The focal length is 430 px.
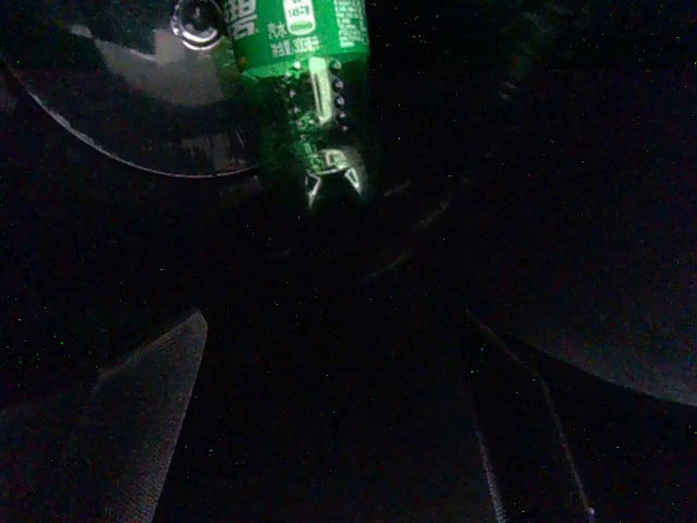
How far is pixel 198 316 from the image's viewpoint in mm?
145

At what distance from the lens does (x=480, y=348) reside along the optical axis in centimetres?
12.3

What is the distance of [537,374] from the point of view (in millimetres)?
88

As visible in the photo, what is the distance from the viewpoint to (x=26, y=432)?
0.068 metres

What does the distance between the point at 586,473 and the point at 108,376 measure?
9.3cm

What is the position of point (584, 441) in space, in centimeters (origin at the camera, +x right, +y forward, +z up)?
(3.8, 6.9, -2.8)

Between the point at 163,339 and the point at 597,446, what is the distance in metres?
0.104

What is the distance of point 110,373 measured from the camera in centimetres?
9.1

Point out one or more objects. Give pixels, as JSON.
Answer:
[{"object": "green bottle", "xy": [303, 65]}]

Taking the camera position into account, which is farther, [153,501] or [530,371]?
[153,501]

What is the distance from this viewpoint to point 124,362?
9.7 centimetres

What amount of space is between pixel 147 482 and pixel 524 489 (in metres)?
0.092

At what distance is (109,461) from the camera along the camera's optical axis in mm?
91

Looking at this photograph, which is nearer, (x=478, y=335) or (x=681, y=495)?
(x=681, y=495)

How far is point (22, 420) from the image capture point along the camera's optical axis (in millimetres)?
67

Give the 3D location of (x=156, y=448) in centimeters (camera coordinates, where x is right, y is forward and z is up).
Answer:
(-5.1, 11.2, -4.8)

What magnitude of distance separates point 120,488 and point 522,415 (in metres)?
0.092

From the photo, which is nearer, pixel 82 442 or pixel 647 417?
pixel 647 417
